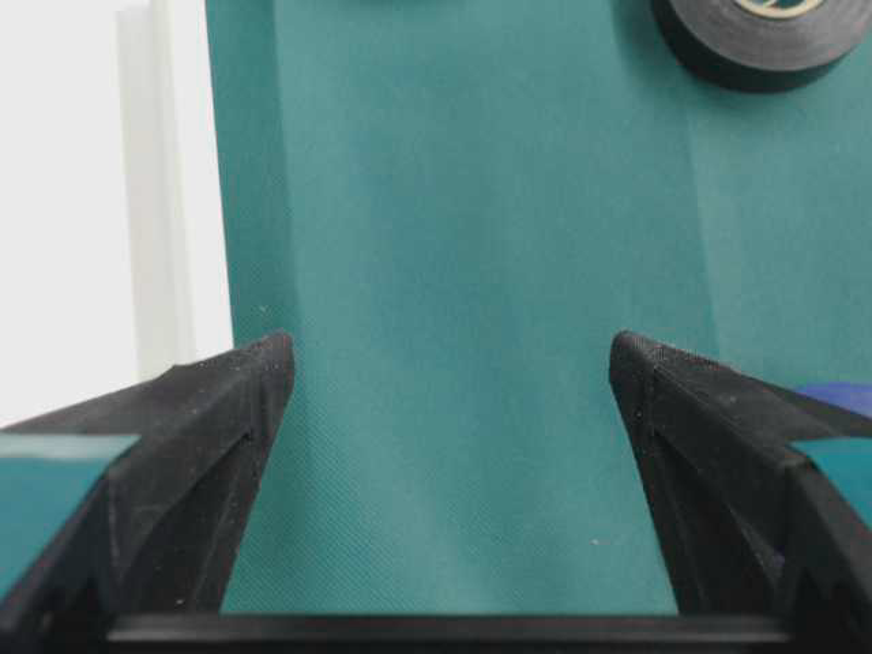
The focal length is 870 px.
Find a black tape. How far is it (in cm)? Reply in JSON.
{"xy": [756, 33], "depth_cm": 26.0}
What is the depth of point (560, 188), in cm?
27.6
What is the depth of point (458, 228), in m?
0.28
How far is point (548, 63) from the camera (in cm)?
28.2
